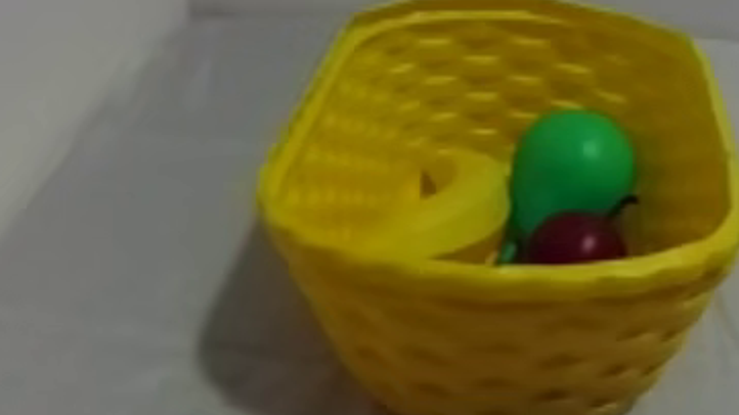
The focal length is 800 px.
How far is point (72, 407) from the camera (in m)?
0.361
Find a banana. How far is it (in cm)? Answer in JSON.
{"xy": [453, 209], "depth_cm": 39.8}
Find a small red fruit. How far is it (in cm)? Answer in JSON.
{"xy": [578, 240], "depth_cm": 36.2}
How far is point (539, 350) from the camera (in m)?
0.283
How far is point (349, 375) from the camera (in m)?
0.370
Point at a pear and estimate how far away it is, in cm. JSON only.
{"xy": [570, 164], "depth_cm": 39.9}
